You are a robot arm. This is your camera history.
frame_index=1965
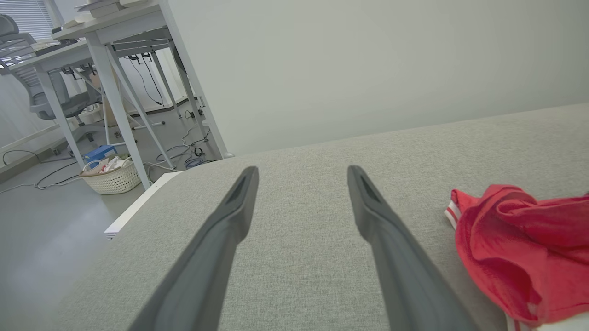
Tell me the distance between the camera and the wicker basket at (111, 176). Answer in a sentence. From the look of it, the wicker basket at (111, 176) is 47.3 inches from the camera.
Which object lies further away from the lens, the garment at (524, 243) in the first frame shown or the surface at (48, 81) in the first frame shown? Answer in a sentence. When the garment at (524, 243) in the first frame shown and the surface at (48, 81) in the first frame shown are compared by camera distance, the farther is the surface at (48, 81) in the first frame shown.
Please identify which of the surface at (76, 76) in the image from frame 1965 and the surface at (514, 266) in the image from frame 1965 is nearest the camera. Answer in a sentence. The surface at (76, 76) in the image from frame 1965 and the surface at (514, 266) in the image from frame 1965 differ in depth, and the closer of them is the surface at (514, 266) in the image from frame 1965.
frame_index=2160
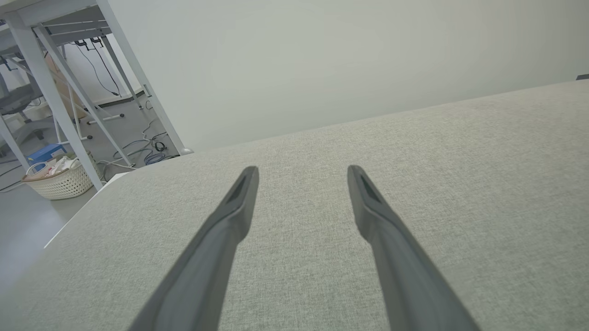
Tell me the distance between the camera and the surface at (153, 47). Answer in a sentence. From the viewpoint of this photo, the surface at (153, 47) is 21.6 inches away.
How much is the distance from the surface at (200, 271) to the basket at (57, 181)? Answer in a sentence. Measured in 3D, the distance from the surface at (200, 271) to the basket at (57, 181) is 58.8 inches.
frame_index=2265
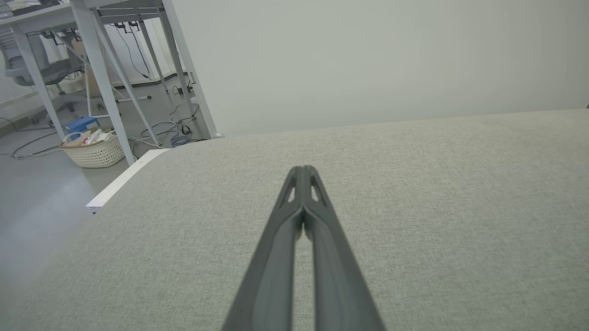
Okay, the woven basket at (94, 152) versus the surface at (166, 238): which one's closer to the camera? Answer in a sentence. The nearer to the camera, of the woven basket at (94, 152) and the surface at (166, 238), is the surface at (166, 238).
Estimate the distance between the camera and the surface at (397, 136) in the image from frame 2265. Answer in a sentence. The range from the camera to the surface at (397, 136) in the image from frame 2265 is 16.0 inches.
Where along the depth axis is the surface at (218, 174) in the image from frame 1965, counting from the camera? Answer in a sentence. The camera's distance to the surface at (218, 174) in the image from frame 1965 comes out to 17.8 inches.
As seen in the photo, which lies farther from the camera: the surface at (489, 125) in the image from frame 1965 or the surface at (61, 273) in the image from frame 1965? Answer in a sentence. Of the surface at (489, 125) in the image from frame 1965 and the surface at (61, 273) in the image from frame 1965, the one with the larger depth is the surface at (61, 273) in the image from frame 1965.
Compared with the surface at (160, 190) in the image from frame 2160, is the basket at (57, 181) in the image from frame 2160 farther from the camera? Yes
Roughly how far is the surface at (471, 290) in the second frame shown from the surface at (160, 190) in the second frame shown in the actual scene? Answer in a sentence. The estimated distance from the surface at (160, 190) in the second frame shown to the surface at (471, 290) in the second frame shown is 14.9 inches.
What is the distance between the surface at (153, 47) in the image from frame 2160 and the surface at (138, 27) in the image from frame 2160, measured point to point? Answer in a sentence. The vector from the surface at (153, 47) in the image from frame 2160 to the surface at (138, 27) in the image from frame 2160 has a length of 1.9 inches.
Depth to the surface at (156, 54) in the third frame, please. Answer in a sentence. The depth of the surface at (156, 54) in the third frame is 92.2 inches.
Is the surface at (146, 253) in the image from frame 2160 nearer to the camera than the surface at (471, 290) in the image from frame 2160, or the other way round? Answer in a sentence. Between the surface at (471, 290) in the image from frame 2160 and the surface at (146, 253) in the image from frame 2160, the one that comes first in depth is the surface at (471, 290) in the image from frame 2160.
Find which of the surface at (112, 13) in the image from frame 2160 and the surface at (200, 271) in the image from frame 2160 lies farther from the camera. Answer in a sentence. As for the surface at (112, 13) in the image from frame 2160 and the surface at (200, 271) in the image from frame 2160, the farther away is the surface at (112, 13) in the image from frame 2160.
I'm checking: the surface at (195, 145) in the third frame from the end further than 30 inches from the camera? Yes
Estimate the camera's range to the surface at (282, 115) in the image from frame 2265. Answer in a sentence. In camera coordinates, the surface at (282, 115) in the image from frame 2265 has a depth of 28.9 inches.
